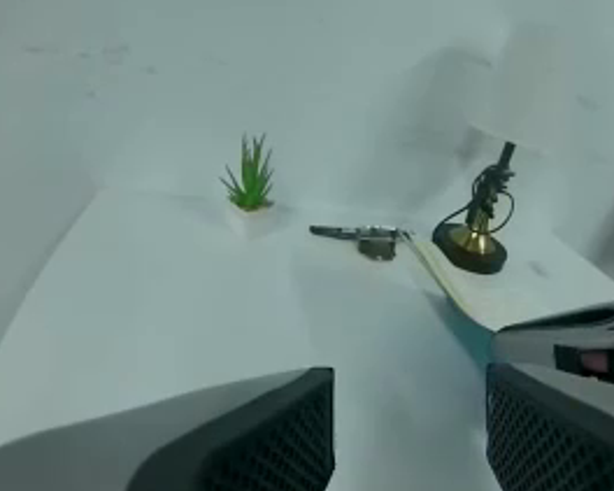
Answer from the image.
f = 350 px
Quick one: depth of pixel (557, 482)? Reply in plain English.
Depth: 61 mm.
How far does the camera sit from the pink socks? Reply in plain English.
This photo doesn't show any pink socks.
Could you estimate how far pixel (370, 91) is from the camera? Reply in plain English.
Roughly 489 mm.
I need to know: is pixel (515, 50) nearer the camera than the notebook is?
Yes.
